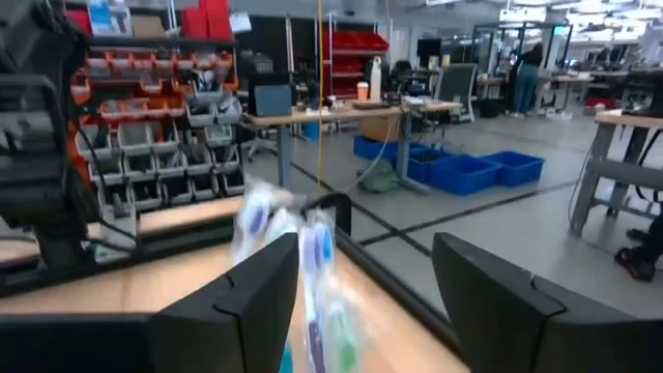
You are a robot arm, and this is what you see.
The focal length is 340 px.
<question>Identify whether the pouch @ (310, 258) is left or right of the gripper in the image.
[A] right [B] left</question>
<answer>B</answer>
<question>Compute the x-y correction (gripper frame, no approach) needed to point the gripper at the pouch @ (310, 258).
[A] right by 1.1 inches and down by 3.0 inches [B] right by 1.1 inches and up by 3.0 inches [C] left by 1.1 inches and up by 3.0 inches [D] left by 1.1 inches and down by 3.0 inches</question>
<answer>D</answer>
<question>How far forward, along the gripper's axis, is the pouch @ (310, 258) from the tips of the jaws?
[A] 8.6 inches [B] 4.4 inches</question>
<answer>B</answer>
